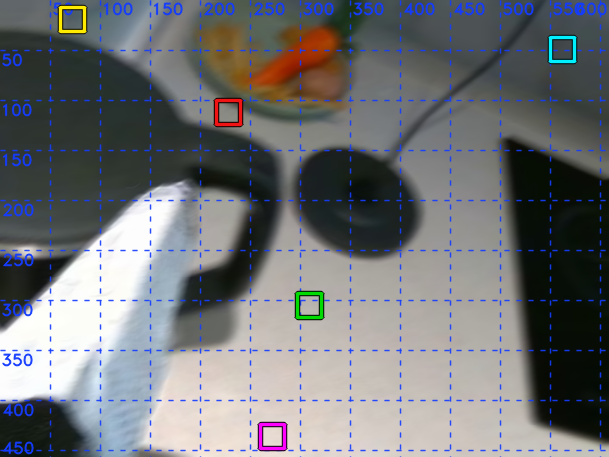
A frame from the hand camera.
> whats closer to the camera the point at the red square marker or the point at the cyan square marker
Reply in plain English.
The point at the red square marker sits closer.
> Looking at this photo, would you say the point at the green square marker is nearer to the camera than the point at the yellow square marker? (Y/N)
N
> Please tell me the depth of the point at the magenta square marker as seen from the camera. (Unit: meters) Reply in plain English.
0.461 m.
